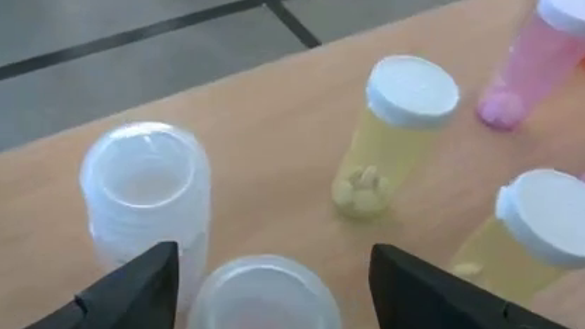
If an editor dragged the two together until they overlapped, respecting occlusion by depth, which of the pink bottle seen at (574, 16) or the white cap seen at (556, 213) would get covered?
the pink bottle

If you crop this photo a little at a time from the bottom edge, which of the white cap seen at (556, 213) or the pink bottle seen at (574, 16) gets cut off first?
the white cap

